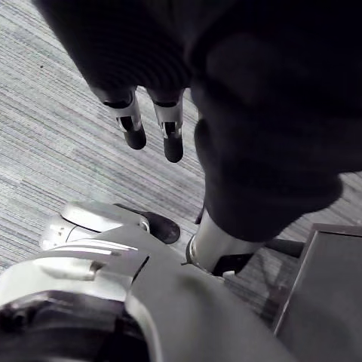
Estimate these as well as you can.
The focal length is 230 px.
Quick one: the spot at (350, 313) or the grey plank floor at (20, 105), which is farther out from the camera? The grey plank floor at (20, 105).
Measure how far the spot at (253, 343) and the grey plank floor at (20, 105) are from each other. 64.6 centimeters.
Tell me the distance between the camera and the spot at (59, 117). 56.0 centimeters.
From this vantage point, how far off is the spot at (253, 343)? 8.8 centimeters.
